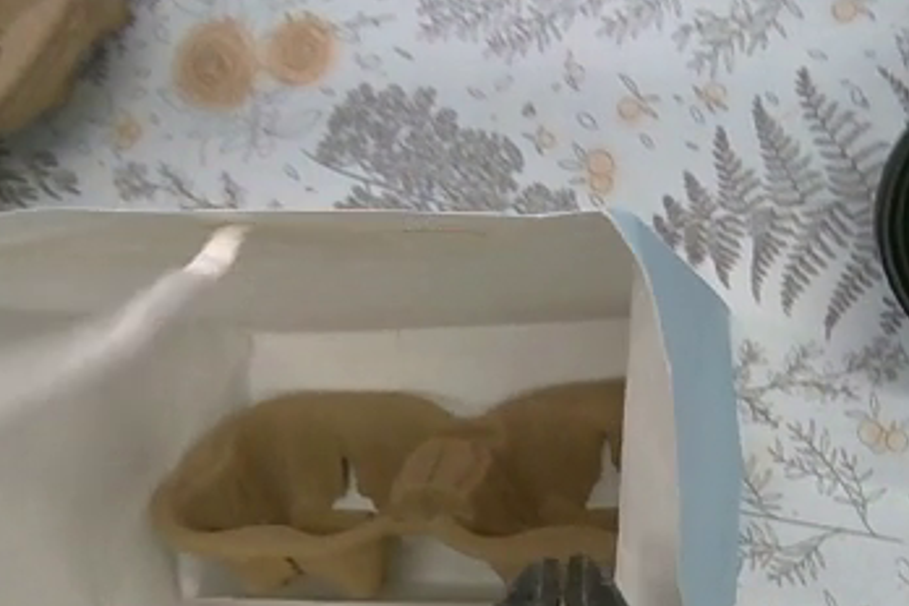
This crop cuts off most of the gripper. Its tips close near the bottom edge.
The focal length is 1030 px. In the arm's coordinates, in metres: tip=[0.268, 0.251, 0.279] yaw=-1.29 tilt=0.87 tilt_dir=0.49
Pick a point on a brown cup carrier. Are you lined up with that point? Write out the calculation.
Brown cup carrier: at (497, 481)
Spot straight below the gripper: (732, 486)
Gap right in the image ≈ -0.075 m
Gap up in the image ≈ 0.004 m
Image right, in the arm's axes = (cos(yaw), sin(yaw)) = (cos(-1.29), sin(-1.29)) = (0.277, -0.961)
Image up, in the arm's axes = (-sin(yaw), cos(yaw)) = (0.961, 0.277)
Move = gap right * image right + gap up * image up = -0.075 * (0.277, -0.961) + 0.004 * (0.961, 0.277) = (-0.017, 0.073) m
Target = tip + move = (0.268, 0.251) + (-0.017, 0.073) = (0.251, 0.324) m
Distance to move = sqrt((-0.017)^2 + 0.073^2) = 0.075 m
Lined up (within 0.02 m)? 0.075 >= 0.02, so no
